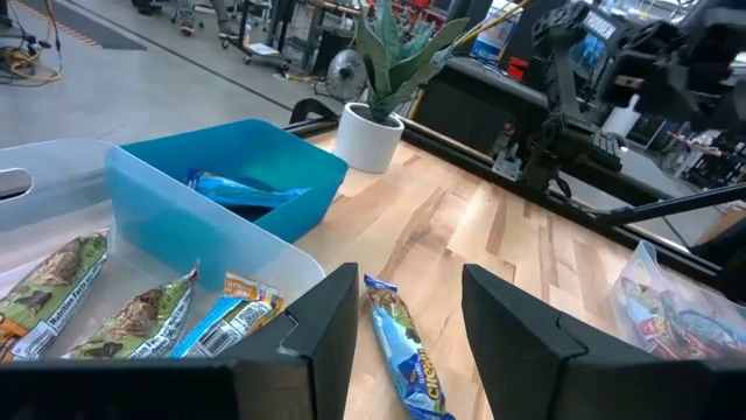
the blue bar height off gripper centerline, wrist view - down 133 millimetres
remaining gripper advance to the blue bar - 130 millimetres
